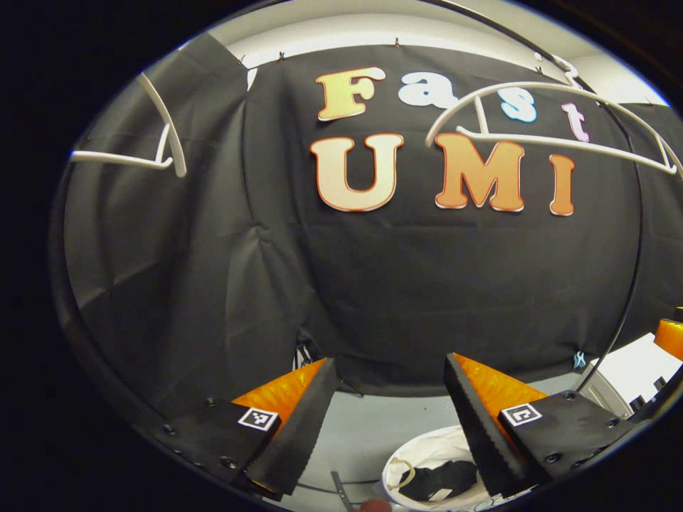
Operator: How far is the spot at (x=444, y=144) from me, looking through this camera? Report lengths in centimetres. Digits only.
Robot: 62
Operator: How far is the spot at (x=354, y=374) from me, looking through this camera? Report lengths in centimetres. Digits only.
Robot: 116
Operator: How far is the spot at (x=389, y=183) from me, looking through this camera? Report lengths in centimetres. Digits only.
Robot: 72
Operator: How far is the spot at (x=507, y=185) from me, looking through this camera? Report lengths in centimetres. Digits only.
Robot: 60
